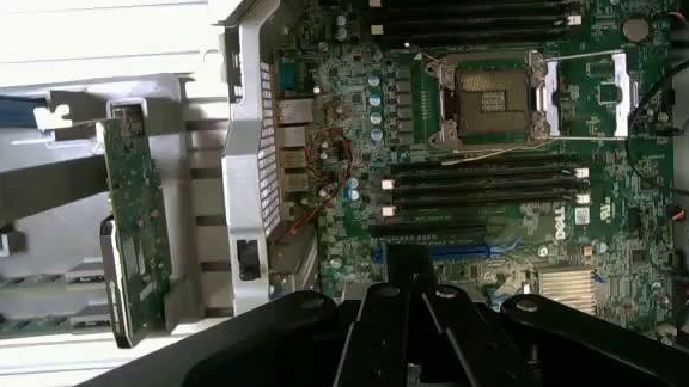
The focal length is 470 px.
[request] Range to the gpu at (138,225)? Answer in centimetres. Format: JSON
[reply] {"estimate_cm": 32.7}
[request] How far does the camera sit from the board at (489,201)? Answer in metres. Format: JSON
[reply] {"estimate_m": 0.366}
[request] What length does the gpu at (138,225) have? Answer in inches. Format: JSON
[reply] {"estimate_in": 6.3}
